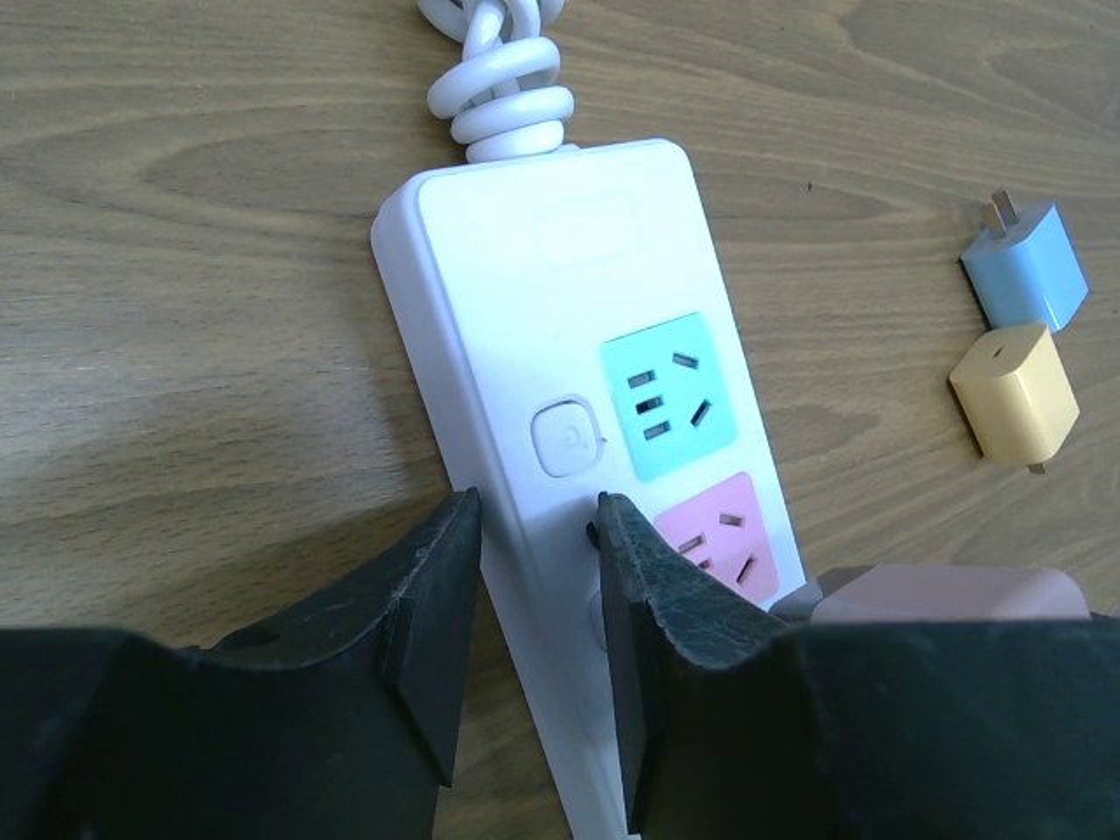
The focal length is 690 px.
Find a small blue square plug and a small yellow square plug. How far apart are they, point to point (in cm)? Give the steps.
Small blue square plug: pixel (1021, 263), depth ≈ 26.9 cm
Small yellow square plug: pixel (1012, 389), depth ≈ 25.8 cm
Offset across the image ≈ 5.2 cm
Depth offset = 26.9 - 25.8 = 1.1 cm
Distance = sqrt(offset across the image^2 + depth offset^2) = sqrt(5.2^2 + 1.1^2) = 5.3 cm
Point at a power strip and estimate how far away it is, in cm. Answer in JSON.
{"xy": [553, 284], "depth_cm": 14.7}
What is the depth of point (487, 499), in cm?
14.4
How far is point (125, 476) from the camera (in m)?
0.131
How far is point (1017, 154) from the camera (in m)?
0.322
